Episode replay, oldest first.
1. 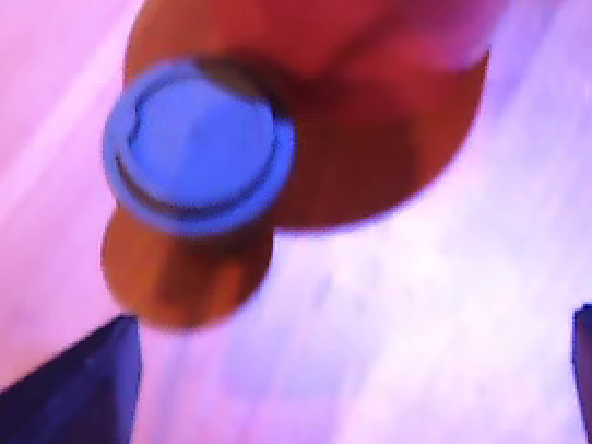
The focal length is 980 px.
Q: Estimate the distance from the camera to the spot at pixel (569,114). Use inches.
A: 9.0 inches
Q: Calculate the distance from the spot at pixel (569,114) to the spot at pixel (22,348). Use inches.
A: 5.2 inches
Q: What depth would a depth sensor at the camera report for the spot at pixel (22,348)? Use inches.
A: 8.3 inches
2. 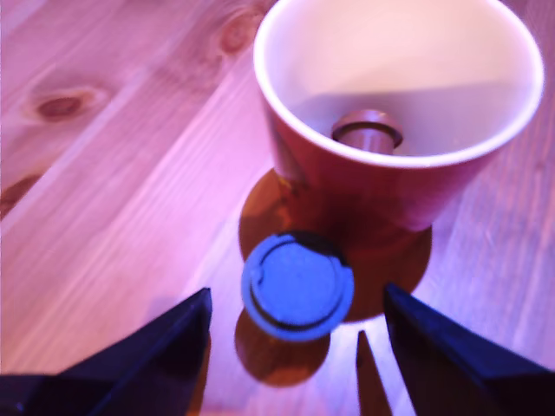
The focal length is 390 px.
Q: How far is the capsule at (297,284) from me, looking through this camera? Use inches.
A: 4.9 inches
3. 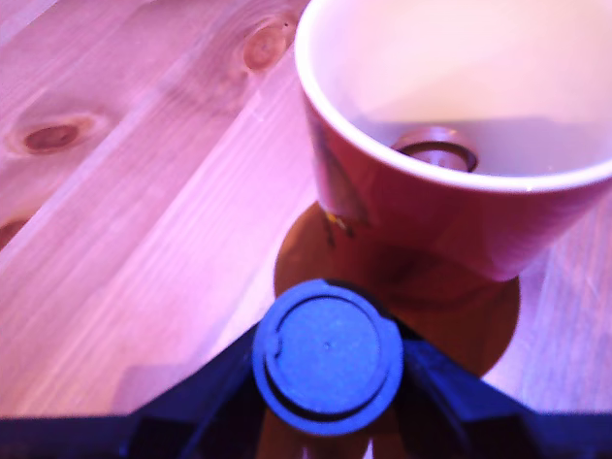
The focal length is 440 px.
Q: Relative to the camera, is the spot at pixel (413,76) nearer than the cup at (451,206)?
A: No
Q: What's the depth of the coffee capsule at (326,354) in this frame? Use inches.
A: 3.7 inches
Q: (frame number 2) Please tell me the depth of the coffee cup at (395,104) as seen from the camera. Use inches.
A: 6.8 inches
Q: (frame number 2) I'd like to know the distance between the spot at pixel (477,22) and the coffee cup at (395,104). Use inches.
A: 1.9 inches
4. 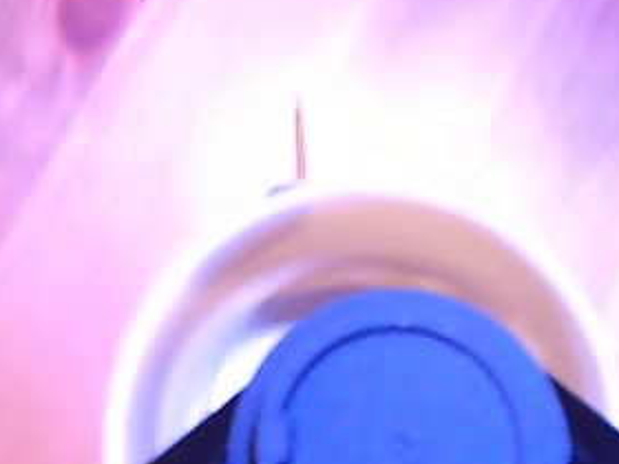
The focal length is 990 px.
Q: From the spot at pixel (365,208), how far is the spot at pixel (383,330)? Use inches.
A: 2.7 inches
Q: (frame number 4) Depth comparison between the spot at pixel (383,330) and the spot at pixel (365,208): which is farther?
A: The spot at pixel (365,208)
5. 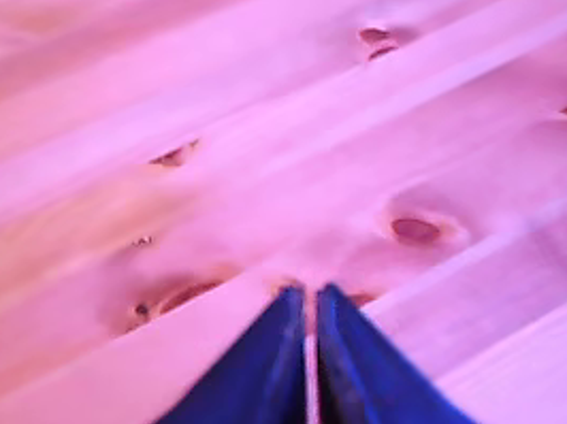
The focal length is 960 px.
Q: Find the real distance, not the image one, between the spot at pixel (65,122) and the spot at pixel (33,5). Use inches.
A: 4.6 inches
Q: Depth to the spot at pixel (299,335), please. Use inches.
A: 4.5 inches
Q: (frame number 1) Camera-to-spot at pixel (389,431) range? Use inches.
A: 8.1 inches
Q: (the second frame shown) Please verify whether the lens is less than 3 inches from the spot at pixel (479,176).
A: No
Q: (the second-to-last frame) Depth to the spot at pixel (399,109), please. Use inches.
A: 9.9 inches
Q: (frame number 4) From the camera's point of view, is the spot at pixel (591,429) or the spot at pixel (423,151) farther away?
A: The spot at pixel (423,151)
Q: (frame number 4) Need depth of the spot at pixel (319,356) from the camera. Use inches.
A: 4.0 inches
